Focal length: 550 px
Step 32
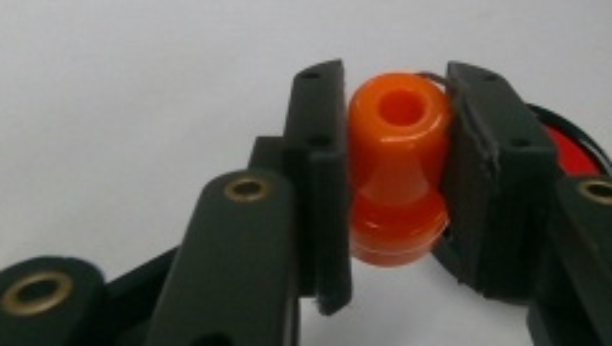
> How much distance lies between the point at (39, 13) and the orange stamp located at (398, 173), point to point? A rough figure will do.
6 inches
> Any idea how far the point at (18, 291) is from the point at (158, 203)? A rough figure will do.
4 inches
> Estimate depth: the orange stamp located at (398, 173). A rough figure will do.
4 inches
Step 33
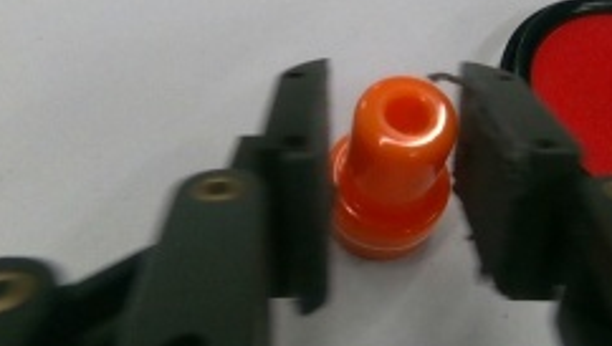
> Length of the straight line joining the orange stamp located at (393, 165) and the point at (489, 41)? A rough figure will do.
3 inches
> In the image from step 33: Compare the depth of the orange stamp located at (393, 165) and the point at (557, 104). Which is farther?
the point at (557, 104)
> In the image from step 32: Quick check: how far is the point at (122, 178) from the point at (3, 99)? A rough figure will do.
2 inches
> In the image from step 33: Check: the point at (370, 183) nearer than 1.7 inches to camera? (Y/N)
N
